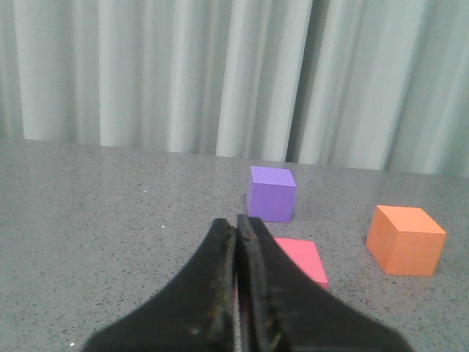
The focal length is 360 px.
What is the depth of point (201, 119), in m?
0.75
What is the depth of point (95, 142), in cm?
75.5
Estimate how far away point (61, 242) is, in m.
0.42
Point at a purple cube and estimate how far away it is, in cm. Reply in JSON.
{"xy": [272, 186], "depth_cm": 49.4}
